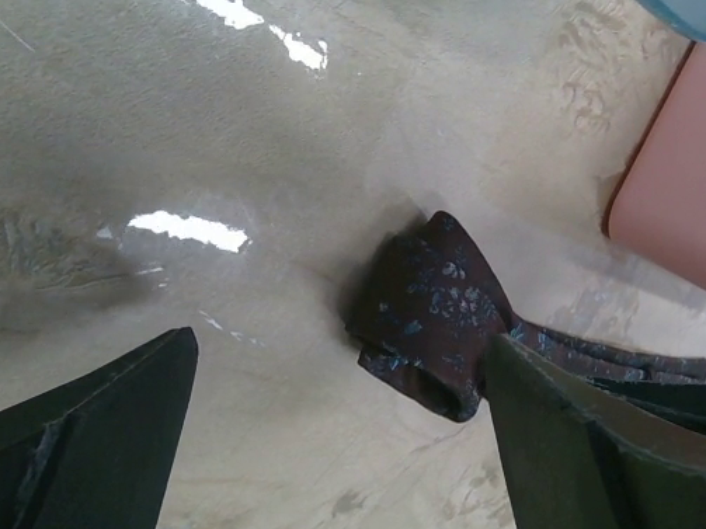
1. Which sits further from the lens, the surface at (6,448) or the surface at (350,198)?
surface at (350,198)
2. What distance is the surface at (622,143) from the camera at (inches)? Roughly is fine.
11
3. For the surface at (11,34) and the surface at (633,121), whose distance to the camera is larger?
surface at (633,121)
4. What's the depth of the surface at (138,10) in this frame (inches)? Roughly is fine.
5
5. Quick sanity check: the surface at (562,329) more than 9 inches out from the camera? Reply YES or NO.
YES
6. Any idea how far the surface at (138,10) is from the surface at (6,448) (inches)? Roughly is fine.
4
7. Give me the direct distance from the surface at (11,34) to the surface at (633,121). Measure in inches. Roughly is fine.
11
